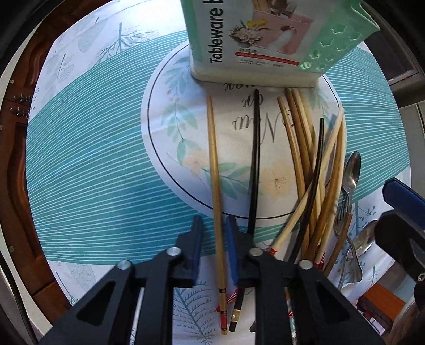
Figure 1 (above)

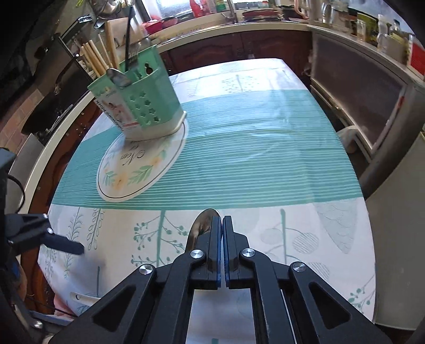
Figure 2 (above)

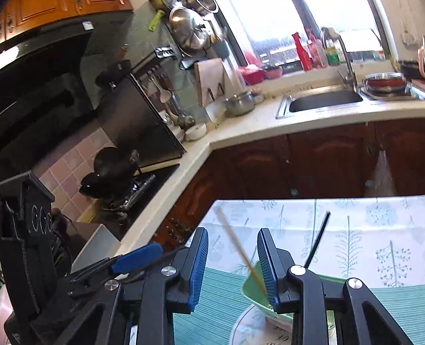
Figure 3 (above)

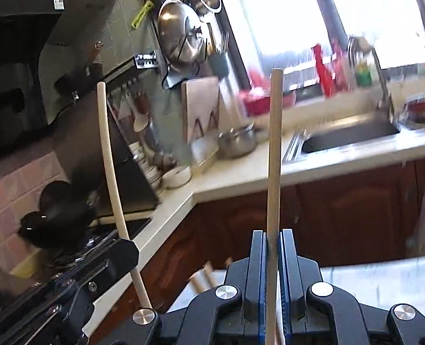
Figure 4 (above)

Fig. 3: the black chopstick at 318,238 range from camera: 36.7 centimetres
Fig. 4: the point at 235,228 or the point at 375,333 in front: The point at 375,333
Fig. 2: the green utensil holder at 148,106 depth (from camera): 23.2 centimetres
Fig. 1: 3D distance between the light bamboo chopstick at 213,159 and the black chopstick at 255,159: 3.2 centimetres
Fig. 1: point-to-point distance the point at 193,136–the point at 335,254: 17.6 centimetres
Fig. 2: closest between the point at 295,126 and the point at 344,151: The point at 344,151
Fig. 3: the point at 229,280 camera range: 38.9 centimetres
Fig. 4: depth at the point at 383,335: 5.4 centimetres
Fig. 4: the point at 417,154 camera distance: 59.2 centimetres
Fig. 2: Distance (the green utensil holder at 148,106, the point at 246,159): 18.0 centimetres
